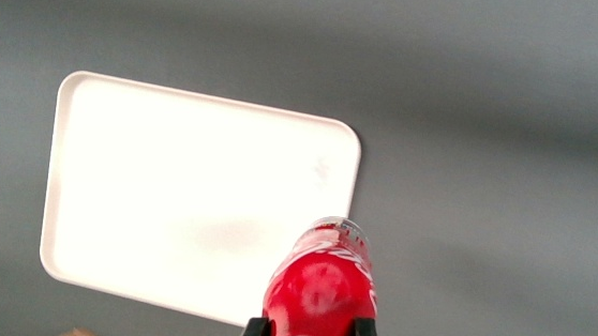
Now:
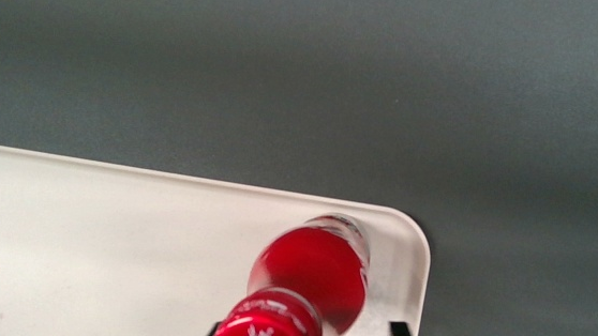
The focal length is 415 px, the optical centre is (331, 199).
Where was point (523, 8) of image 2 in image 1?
[419, 7]
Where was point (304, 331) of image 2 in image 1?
moved
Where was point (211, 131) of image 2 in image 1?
[234, 74]
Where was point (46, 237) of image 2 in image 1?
[134, 134]
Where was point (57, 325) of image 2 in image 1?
[139, 187]
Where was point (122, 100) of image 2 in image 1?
[181, 53]
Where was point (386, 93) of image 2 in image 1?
[337, 55]
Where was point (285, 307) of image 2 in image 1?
moved
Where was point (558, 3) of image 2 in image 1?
[440, 5]
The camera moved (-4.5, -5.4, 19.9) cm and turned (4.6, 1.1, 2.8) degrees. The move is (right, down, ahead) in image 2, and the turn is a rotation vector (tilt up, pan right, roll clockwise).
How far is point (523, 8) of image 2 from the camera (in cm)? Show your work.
Same point in image 1: (419, 7)
Lens distortion: small
Corrected for the turn = (419, 7) rotated by (-4.6, -1.1, -2.8) degrees = (400, 43)
Parallax in x = 400 - 523 = -123 px
Pixels from centre = 400 - 331 = 69 px
Depth = (focal length × move right - pixels from centre × move ahead) / parallax = (415 × (-4.5) - 69 × 19.9) / (-123) = (-1867.5 - 1373.1) / (-123) = -3240.6 / (-123) = 26.3 cm
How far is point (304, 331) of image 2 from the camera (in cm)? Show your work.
Same point in image 1: it moved, so can't triangulate
Depth ≈ 11.2 cm
